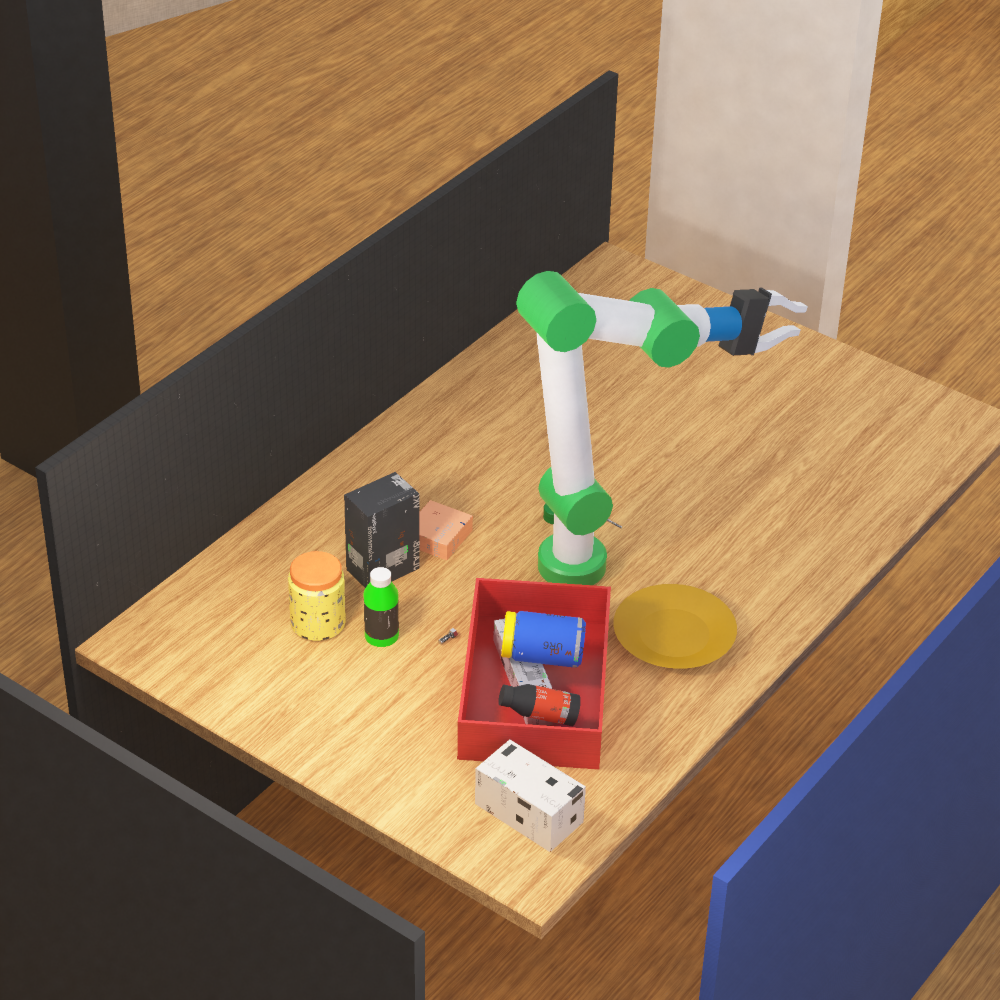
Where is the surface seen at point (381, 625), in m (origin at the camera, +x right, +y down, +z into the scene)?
(-0.174, 0.184, 3.480)

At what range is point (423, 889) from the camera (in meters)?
3.967

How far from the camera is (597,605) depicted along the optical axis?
11.576 feet

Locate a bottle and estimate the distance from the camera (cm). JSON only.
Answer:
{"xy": [381, 609], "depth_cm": 346.0}

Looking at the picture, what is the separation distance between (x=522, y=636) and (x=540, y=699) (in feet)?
0.362

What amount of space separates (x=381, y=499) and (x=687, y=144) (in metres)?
1.277

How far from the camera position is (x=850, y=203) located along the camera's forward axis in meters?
4.397

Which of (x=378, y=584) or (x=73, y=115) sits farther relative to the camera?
(x=73, y=115)

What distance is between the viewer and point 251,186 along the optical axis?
560.3 centimetres

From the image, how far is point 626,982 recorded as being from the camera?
3826mm

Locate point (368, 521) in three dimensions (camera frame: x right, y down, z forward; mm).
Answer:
(-194, 32, 3508)

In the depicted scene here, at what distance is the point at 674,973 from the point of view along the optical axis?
3.842 m

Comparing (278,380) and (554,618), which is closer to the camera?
(554,618)

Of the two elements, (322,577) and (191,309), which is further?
(191,309)

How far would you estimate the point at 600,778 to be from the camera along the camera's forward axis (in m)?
3.315

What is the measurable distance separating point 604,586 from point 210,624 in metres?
0.589

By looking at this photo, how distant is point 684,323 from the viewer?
10.963 ft

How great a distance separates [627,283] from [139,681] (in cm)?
127.1
